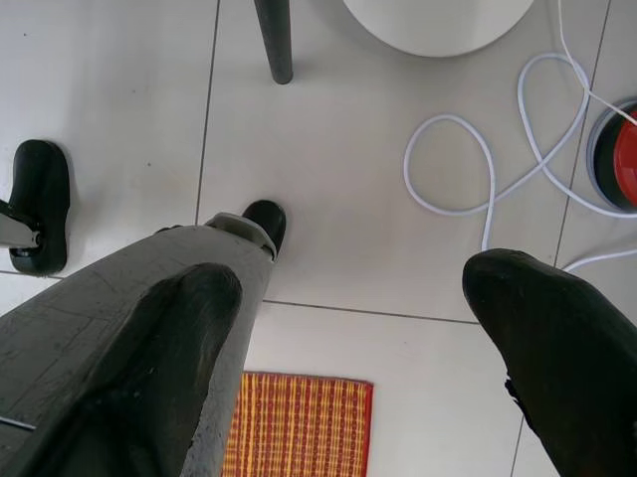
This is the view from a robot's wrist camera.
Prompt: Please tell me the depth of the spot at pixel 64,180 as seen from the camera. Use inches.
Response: 23.3 inches.

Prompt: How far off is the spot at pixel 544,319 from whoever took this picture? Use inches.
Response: 2.9 inches.

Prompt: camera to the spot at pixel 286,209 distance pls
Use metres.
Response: 0.609 metres.

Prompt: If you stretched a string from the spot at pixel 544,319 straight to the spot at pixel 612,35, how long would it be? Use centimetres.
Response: 75.3 centimetres.

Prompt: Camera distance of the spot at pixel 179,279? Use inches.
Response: 3.3 inches.

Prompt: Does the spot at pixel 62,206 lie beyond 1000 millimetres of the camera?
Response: Nope.

